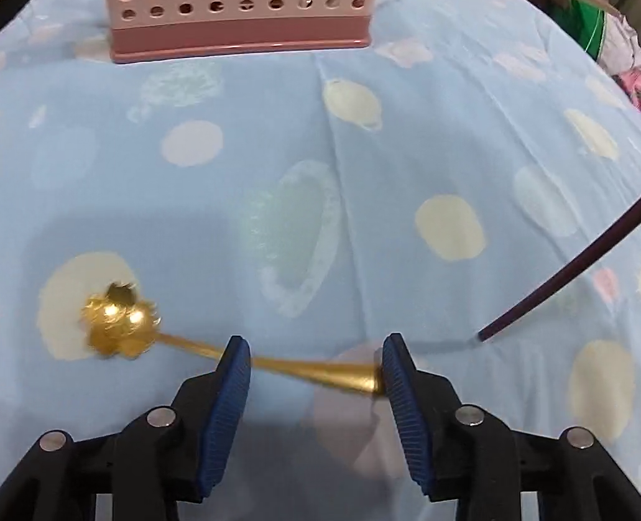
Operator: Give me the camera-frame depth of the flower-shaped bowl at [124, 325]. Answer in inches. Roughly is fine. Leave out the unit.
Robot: 5
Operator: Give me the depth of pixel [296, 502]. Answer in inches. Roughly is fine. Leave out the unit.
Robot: 4
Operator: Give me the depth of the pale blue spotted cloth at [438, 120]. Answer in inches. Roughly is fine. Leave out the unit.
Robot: 8
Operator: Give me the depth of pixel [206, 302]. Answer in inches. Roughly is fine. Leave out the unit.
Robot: 5
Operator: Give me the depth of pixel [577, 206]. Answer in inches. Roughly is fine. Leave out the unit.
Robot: 7
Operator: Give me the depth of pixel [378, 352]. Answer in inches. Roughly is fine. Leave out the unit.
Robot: 5
